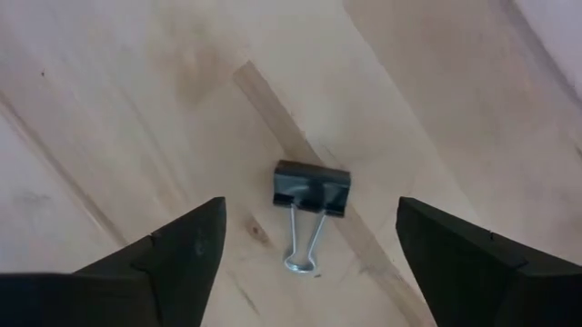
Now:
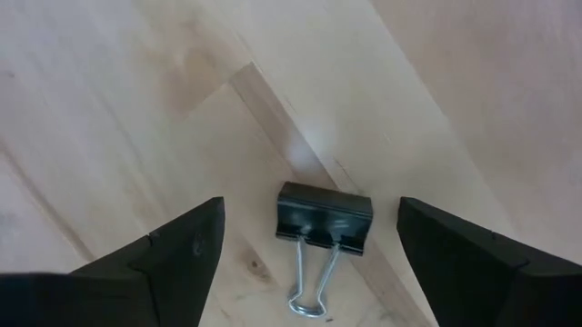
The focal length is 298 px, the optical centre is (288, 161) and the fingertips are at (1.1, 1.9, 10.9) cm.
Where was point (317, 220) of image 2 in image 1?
[307, 190]
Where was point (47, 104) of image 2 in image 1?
[76, 100]
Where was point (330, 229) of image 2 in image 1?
[317, 197]
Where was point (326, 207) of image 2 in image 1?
[314, 180]
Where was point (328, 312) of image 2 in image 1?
[317, 267]
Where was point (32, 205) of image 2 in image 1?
[63, 189]
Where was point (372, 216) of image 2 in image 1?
[350, 186]
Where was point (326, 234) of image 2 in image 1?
[315, 202]
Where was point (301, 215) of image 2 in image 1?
[293, 187]
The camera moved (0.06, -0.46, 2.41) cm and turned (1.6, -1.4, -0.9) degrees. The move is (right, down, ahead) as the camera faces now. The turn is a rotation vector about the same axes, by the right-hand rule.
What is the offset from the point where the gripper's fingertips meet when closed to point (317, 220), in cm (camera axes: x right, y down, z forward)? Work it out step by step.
Same point in image 1: (307, 190)
Lens distortion: small
Without the rotation = (307, 190) rotated by (-1.6, 1.4, 0.9) degrees = (314, 199)
Shift in y = 199 - 220 = -21 px
Pixels from centre = 199 - 161 = 38 px
Depth = (focal length * move down - pixels from centre * move ahead) / shift = (298 * (-0.46) - 38 * 2.41) / (-21) = (-137.08 - 91.58) / (-21) = -228.66 / (-21) = 10.9 cm
Right of the camera = (x - centre x) * depth / focal length = (317 - 288) * 10.9 / 298 = 1.1 cm
Down from the camera = (y - centre y) * depth / focal length = (220 - 161) * 10.9 / 298 = 2.2 cm
From the fingertips = (right, down, depth) - fingertips = (1.1, 2.2, 10.9) - (1.1, 1.9, 10.9) = (0.0, 0.3, 0.0) cm
Between the fingers? yes
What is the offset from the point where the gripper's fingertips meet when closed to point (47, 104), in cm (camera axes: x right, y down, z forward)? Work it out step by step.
Same point in image 1: (76, 100)
Lens distortion: small
Without the rotation = (76, 100) rotated by (-1.6, 1.4, 0.9) degrees = (89, 106)
Shift in x = 89 - 47 = 42 px
Pixels from centre = 89 - 288 = -199 px
Depth = (focal length * move right - pixels from centre * move ahead) / shift = (298 * 0.06 - (-199) * 2.41) / 42 = (17.88 - (-479.59)) / 42 = 497.47 / 42 = 11.8 cm
Right of the camera ~ -9.7 cm
Down from the camera ~ -2.3 cm
From the fingertips = (right, down, depth) - fingertips = (-9.7, -2.3, 11.8) - (1.1, 1.9, 10.9) = (-10.8, -4.2, 0.9) cm
Between the fingers? no
